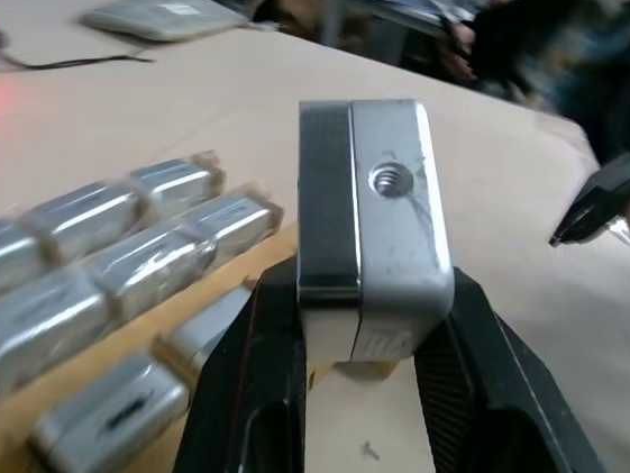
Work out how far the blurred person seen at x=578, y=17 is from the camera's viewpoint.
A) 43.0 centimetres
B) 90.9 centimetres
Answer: B
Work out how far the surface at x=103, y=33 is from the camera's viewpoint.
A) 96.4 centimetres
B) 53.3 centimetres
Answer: B
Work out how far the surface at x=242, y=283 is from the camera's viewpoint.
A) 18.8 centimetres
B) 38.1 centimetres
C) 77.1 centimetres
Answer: A
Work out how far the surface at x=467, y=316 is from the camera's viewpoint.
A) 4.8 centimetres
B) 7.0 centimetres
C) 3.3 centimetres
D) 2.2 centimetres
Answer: B
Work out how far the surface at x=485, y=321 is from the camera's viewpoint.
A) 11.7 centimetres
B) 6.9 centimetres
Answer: B
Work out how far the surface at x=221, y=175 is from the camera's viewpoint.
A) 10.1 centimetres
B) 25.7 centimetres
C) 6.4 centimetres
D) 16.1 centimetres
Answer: B
